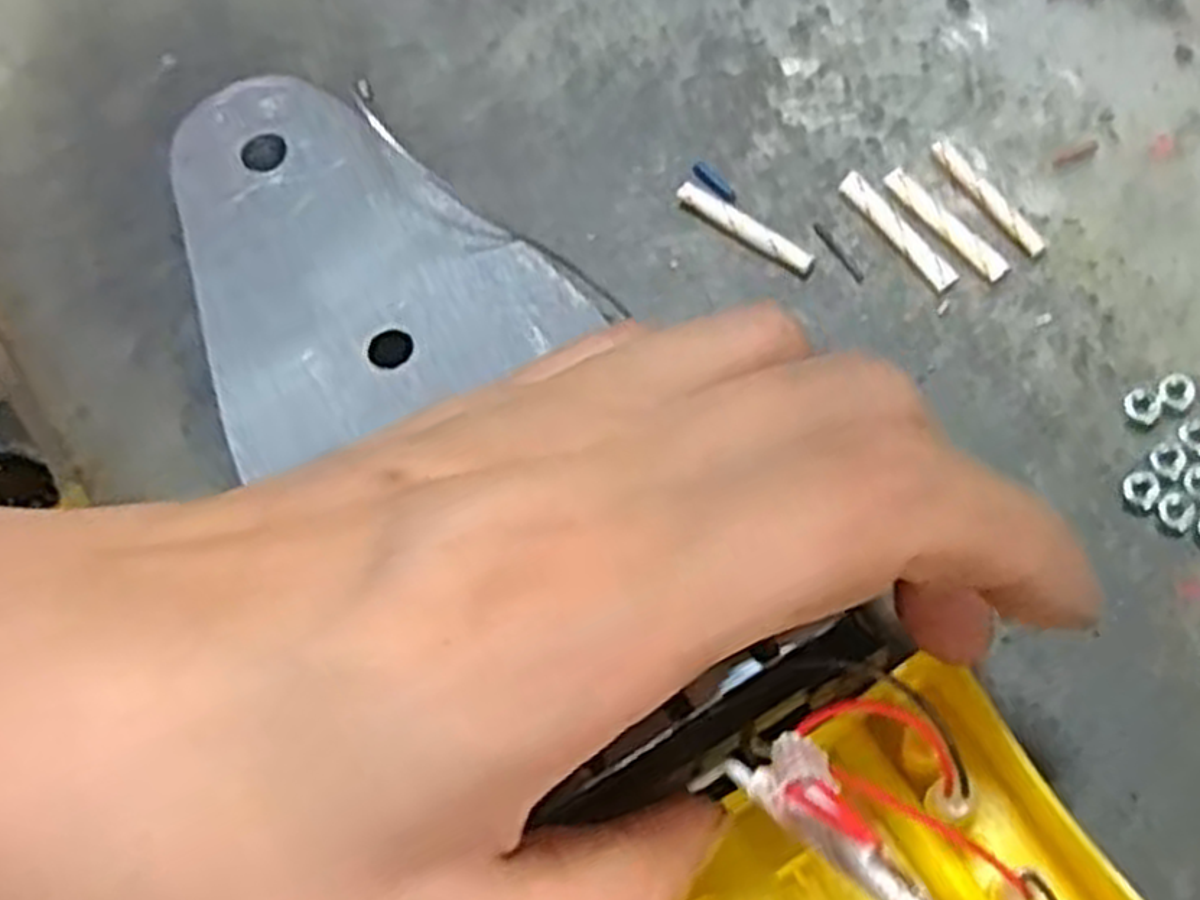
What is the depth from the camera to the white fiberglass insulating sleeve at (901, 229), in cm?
22.0
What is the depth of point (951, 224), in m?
0.219
